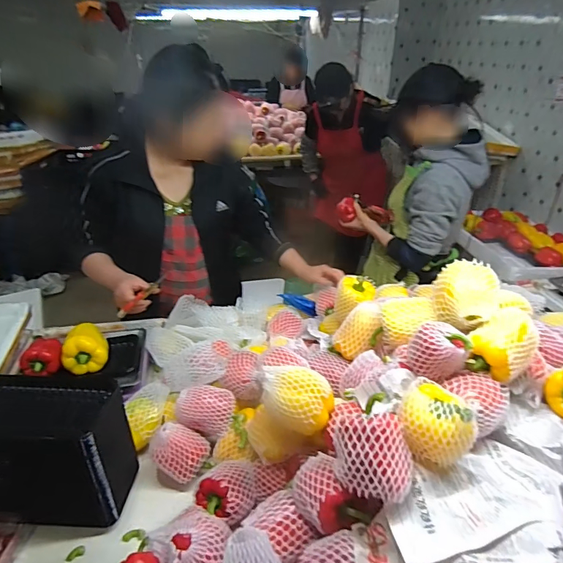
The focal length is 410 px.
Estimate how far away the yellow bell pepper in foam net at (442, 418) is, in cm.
57.9
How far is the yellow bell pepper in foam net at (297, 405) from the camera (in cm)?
67.3
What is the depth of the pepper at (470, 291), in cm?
72.6
